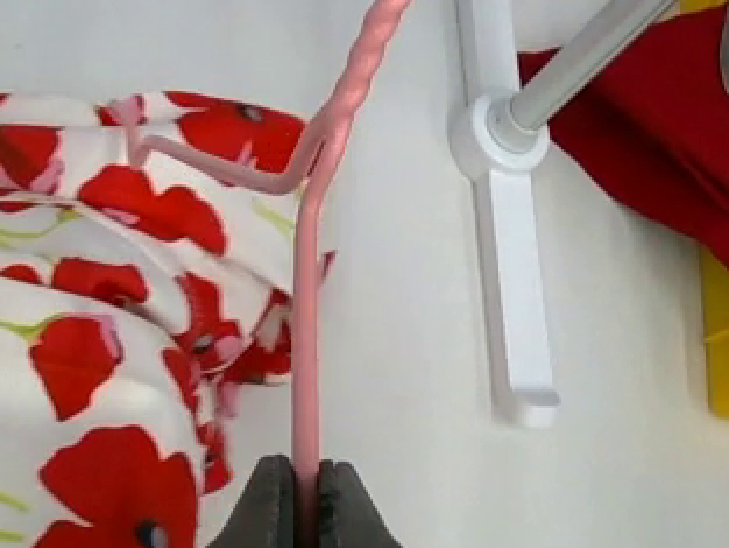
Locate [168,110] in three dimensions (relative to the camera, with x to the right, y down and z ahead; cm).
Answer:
(-7.2, -5.9, 33.7)

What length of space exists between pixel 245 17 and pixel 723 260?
0.32 metres

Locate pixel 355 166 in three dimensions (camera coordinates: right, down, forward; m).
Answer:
(-0.006, -0.063, 0.552)

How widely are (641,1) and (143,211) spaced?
0.898 ft

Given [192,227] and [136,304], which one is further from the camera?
[192,227]

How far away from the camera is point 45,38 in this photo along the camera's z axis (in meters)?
0.50

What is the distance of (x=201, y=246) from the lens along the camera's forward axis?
0.32m

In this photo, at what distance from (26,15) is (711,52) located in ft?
1.38

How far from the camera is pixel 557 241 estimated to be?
596mm

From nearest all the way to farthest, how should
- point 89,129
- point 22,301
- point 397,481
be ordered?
1. point 22,301
2. point 89,129
3. point 397,481

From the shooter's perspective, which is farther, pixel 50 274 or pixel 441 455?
pixel 441 455

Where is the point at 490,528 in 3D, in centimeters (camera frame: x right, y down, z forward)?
(7.1, 14.3, 50.2)

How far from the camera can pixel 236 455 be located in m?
0.46

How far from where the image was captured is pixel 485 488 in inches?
20.06

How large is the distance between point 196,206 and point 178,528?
12.6 cm

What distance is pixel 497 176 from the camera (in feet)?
1.86

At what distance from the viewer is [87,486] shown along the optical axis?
0.23m

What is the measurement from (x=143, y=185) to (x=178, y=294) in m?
0.04

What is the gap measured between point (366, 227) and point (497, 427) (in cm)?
14.0

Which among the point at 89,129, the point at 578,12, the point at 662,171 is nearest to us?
the point at 89,129

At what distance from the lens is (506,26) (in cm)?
61.5

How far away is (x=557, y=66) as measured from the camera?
51.2cm

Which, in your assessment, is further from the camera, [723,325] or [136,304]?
[723,325]
